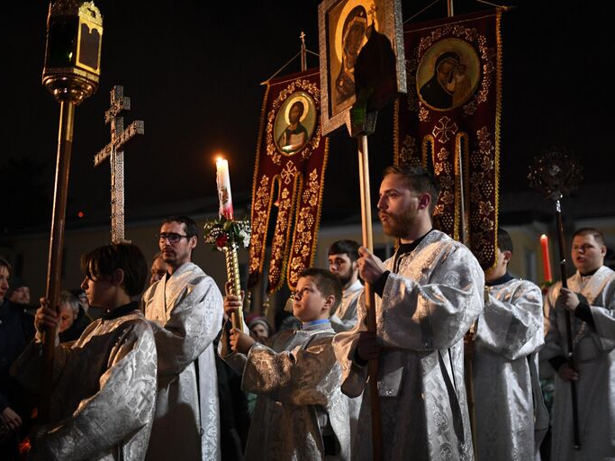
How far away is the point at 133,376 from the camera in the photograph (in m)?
3.36

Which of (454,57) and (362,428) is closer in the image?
(362,428)

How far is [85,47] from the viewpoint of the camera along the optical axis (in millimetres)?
4071

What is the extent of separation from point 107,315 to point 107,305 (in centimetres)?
6

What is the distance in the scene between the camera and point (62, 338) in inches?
261

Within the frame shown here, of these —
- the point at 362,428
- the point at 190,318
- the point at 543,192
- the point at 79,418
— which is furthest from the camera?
the point at 543,192

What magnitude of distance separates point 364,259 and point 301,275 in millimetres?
1730

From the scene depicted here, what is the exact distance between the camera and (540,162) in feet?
21.4

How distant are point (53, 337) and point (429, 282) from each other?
218 centimetres

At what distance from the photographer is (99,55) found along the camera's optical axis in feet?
13.6

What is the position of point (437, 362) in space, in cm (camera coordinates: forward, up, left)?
(383, -76, -75)

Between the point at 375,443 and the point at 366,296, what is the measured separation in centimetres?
82

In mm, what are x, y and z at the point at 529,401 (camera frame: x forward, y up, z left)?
(5804, -1491, -1943)

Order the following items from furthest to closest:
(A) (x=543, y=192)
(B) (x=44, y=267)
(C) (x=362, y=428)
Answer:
(B) (x=44, y=267), (A) (x=543, y=192), (C) (x=362, y=428)

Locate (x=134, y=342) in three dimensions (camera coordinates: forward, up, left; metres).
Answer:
(3.45, -0.59, 0.91)

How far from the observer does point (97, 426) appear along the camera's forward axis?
10.5 feet

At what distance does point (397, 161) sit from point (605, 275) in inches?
100

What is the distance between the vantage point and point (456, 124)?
6.65 meters

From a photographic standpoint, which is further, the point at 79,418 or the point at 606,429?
the point at 606,429

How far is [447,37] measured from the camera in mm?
6881

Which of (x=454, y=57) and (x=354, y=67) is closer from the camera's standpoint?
(x=354, y=67)

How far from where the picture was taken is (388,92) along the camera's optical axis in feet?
12.8

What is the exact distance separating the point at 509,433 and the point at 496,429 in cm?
11
